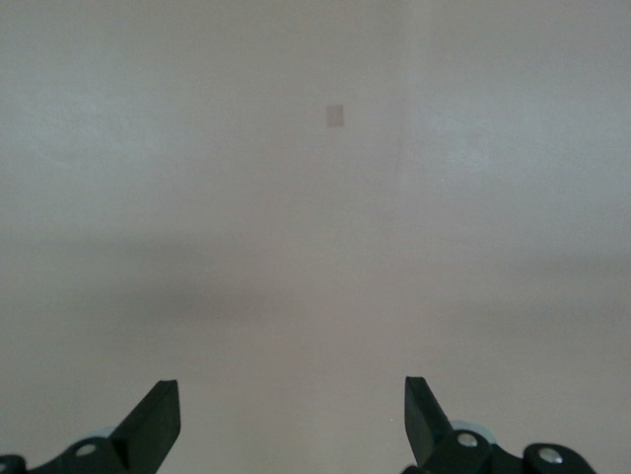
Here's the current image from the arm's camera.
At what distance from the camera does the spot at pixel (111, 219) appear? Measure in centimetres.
55.7 centimetres

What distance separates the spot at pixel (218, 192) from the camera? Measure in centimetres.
55.2 centimetres

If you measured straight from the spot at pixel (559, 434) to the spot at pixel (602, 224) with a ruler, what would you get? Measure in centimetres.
34.3 centimetres

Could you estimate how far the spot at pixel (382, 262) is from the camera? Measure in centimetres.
56.9 centimetres

